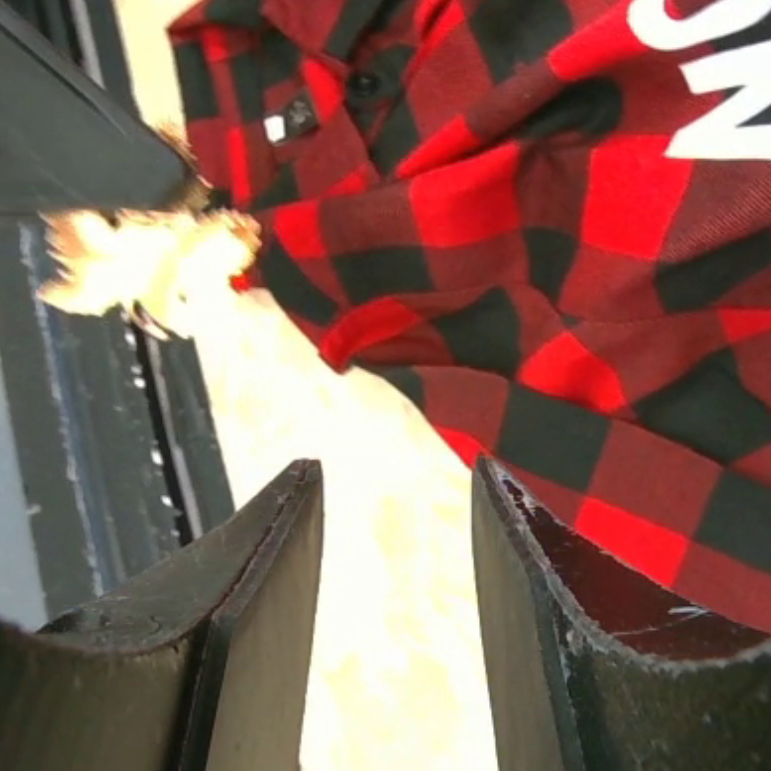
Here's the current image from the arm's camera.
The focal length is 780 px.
(1) On screen, must the plaid move down or up to reach the white lettering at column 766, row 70?
Solution: up
(2) Would the plaid need to be nudged right or left to be horizontally centred in the image?
Solution: left
(3) Direction check: does moving the plaid to the white lettering mean going left or right in the image?
Solution: right
